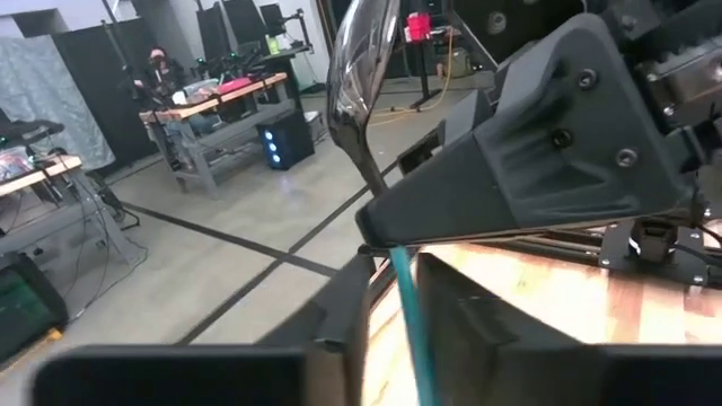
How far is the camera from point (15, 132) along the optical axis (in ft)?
7.836

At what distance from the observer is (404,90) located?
532.8 cm

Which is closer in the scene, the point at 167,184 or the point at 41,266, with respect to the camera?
the point at 41,266

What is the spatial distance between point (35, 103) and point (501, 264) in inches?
210.10

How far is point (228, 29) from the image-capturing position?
13.710ft

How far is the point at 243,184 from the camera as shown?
3.712m

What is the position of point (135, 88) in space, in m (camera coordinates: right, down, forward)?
(-2.159, -1.122, 3.432)

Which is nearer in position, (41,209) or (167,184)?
(41,209)

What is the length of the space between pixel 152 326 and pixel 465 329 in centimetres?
247.0

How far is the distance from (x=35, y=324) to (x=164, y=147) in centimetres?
189.8

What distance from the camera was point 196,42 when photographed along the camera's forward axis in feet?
14.730

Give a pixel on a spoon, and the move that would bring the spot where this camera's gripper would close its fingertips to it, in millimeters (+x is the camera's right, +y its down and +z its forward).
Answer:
(355,78), offset (-12, -53, -13)

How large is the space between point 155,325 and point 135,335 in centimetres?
10.7

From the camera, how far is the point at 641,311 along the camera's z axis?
501 mm

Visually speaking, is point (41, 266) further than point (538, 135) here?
Yes

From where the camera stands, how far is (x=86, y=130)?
440.8 centimetres

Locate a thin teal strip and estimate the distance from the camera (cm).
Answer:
(408, 305), 10.1 cm

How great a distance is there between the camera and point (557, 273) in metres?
0.599

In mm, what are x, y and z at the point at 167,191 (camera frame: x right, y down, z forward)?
(-2175, -172, 4032)
